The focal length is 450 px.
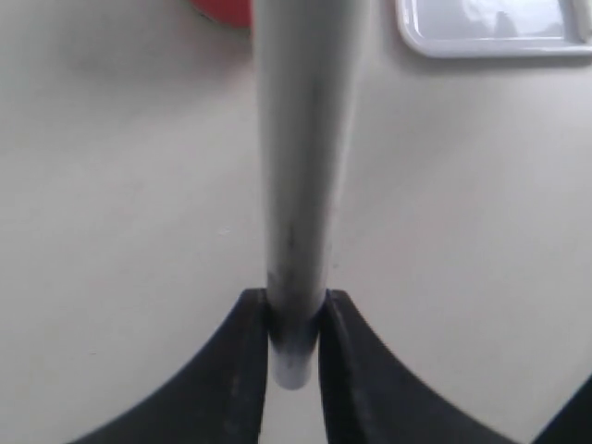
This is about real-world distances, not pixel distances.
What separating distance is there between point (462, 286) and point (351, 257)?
3.29 inches

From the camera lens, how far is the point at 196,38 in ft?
1.162

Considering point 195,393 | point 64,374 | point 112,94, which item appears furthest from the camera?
point 112,94

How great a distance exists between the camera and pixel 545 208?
350 millimetres

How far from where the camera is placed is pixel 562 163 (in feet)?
1.174

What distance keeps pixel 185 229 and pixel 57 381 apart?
12.6cm

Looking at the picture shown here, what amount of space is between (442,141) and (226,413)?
1.060ft

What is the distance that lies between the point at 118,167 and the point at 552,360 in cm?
34.0

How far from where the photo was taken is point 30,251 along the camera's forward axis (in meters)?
0.314

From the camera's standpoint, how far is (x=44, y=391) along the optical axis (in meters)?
0.298

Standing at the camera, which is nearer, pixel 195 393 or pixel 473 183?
pixel 195 393

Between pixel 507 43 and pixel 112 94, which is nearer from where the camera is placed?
pixel 112 94

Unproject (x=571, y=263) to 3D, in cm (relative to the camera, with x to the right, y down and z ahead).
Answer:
(20.6, 4.6, 34.3)

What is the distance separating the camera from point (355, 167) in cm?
34.4

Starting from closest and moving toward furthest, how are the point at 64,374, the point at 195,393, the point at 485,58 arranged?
the point at 195,393 → the point at 64,374 → the point at 485,58

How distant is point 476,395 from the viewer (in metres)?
0.320

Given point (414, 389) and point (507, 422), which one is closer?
point (414, 389)

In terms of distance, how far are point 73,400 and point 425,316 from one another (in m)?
0.243

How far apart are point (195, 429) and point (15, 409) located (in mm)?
305

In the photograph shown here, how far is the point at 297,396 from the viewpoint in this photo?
0.308 m

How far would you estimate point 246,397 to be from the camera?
0.242 ft

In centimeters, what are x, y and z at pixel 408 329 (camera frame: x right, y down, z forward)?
(8.1, 9.1, 32.5)

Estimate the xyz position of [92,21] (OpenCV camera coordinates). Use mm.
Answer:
(-154, -137, 351)
